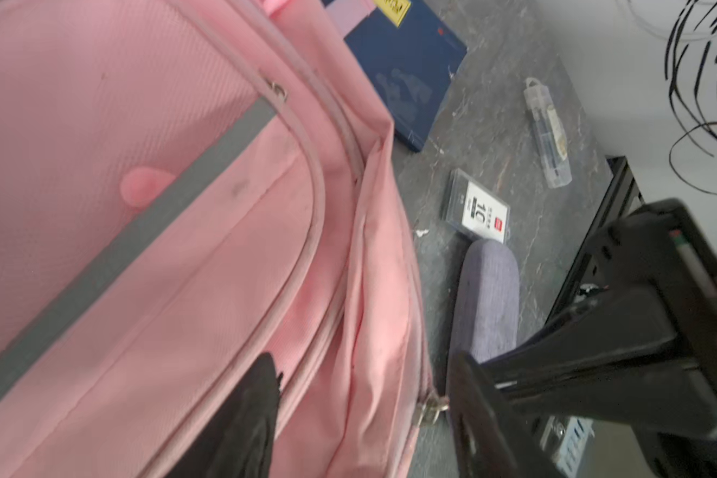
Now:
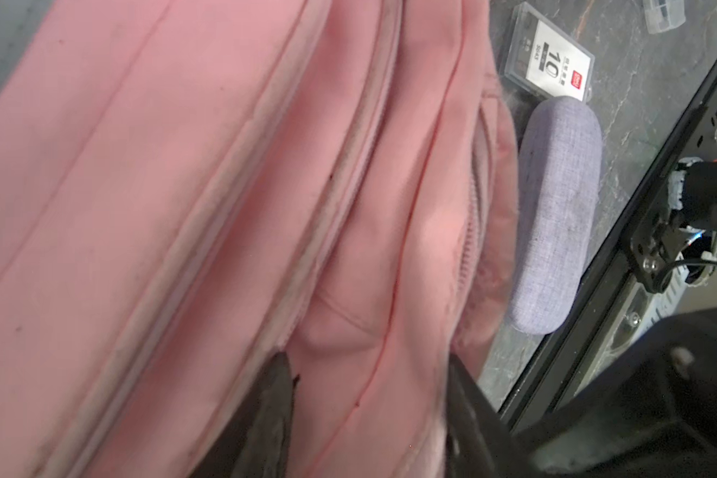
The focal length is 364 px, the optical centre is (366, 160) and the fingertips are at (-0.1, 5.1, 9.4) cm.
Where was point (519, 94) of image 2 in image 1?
[458, 235]
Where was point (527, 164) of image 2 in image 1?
[465, 292]
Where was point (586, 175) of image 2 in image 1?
[509, 301]
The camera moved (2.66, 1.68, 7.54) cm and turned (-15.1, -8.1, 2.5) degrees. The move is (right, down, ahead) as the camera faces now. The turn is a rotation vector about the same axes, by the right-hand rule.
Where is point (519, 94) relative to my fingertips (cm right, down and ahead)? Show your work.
Match in image 1: (458, 235)
Lens distortion: small, but non-square pixels can throw off triangulation
Depth by eye ≈ 27.9 cm
Right of the camera ≈ 11.8 cm
Down from the camera ≈ -4.7 cm
From the fingertips = (right, down, depth) − fingertips = (11.8, -4.7, 27.9) − (-0.1, 5.1, 9.4) = (11.9, -9.8, 18.5) cm
Is that point where the fingertips would close? no
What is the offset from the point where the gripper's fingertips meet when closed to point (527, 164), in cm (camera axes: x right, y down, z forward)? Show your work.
Match in image 1: (465, 292)
Lens distortion: small, but non-square pixels can throw off triangulation
Depth by eye ≈ 25.8 cm
Right of the camera = (x − centre x) × depth / focal length = (527 − 366) × 25.8 / 364 = 11.4 cm
Down from the camera = (y − centre y) × depth / focal length = (164 − 160) × 25.8 / 364 = 0.3 cm
From the fingertips = (right, down, depth) − fingertips = (11.4, 0.3, 25.8) − (-0.1, 5.1, 9.4) = (11.5, -4.8, 16.4) cm
Is that point where the fingertips would close? no
